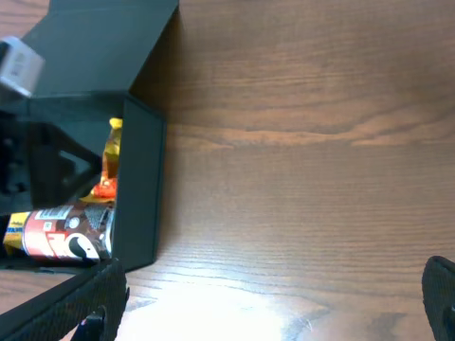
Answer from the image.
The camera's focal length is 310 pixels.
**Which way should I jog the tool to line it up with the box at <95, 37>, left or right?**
left

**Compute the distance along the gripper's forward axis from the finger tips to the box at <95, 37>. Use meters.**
0.341m

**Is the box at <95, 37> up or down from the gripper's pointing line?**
up

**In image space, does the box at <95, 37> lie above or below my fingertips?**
above

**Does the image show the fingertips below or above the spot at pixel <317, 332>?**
above

